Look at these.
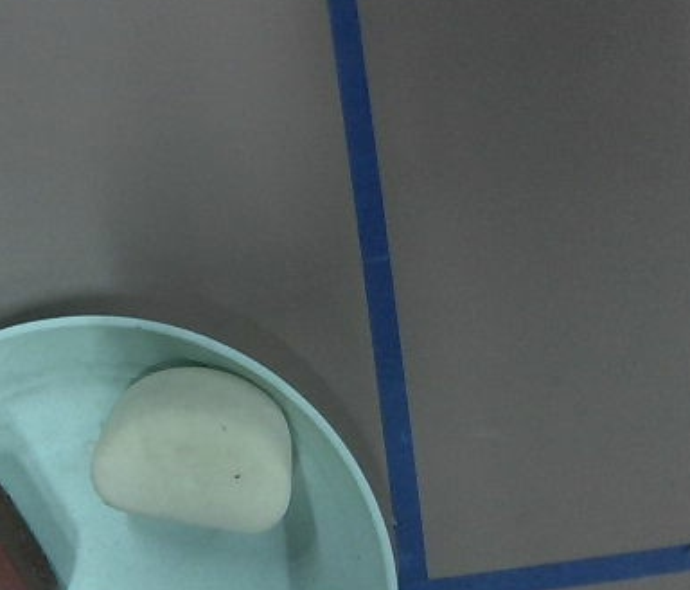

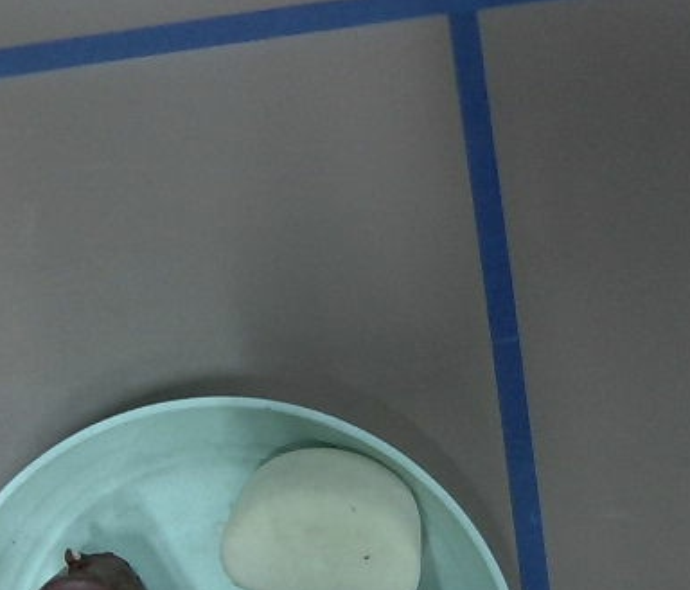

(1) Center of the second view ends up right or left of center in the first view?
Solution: left
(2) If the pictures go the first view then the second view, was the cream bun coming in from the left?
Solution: yes
